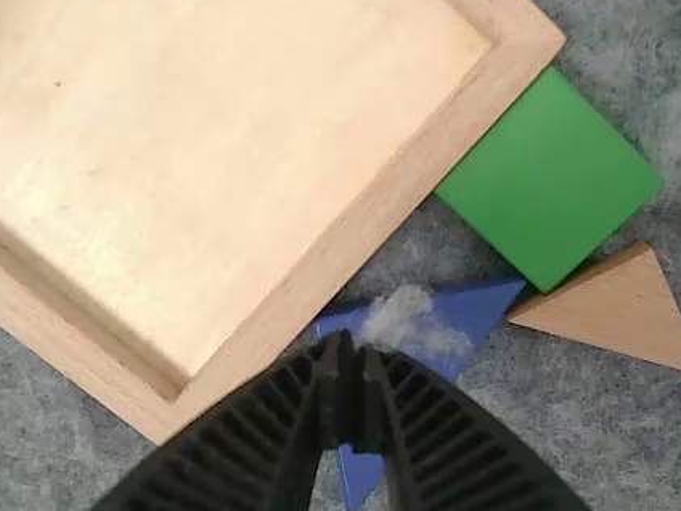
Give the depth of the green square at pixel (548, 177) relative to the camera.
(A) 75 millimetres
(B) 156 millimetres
(B)

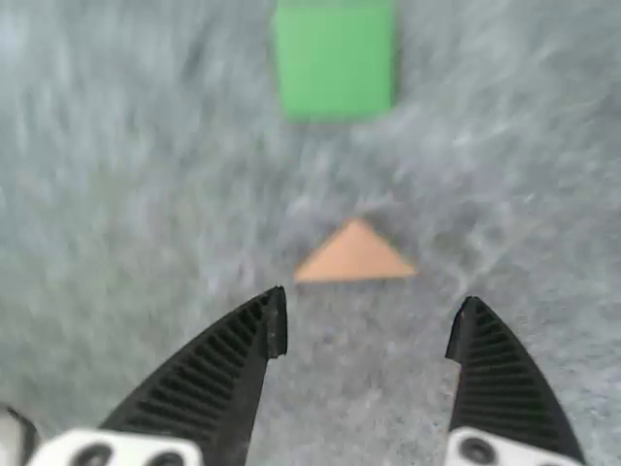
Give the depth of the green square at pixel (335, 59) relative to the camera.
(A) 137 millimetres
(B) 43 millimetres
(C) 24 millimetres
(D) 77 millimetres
(A)

